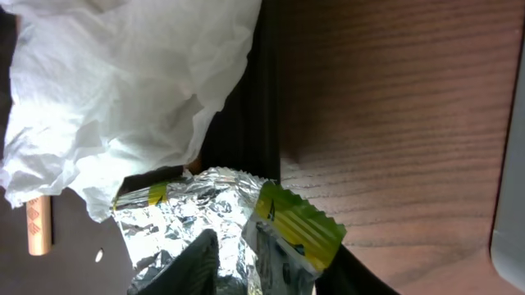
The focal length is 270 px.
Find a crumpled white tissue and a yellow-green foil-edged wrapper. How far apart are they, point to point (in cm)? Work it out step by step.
Crumpled white tissue: at (123, 90), depth ≈ 8.5 cm
Yellow-green foil-edged wrapper: at (208, 204), depth ≈ 10.7 cm
Gap across the image ≈ 4.7 cm
Depth gap = 10.7 - 8.5 = 2.2 cm
Straight-line distance = √(gap across the image² + depth gap²) = √(4.7² + 2.2²) = 5.2 cm
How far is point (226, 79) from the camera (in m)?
0.086
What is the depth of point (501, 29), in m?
0.110
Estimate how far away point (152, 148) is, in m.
0.096
